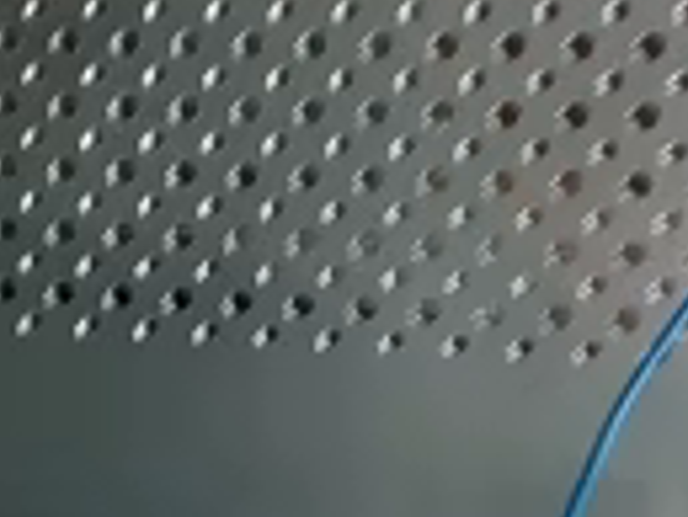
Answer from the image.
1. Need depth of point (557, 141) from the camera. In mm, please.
It's 498 millimetres away.
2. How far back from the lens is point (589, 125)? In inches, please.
Approximately 19.5 inches.
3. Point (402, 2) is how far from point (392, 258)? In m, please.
Looks like 0.077 metres.
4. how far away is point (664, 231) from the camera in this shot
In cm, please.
Somewhere near 49.6 centimetres.
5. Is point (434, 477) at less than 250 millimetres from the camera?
nope
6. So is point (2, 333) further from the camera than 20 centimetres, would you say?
yep
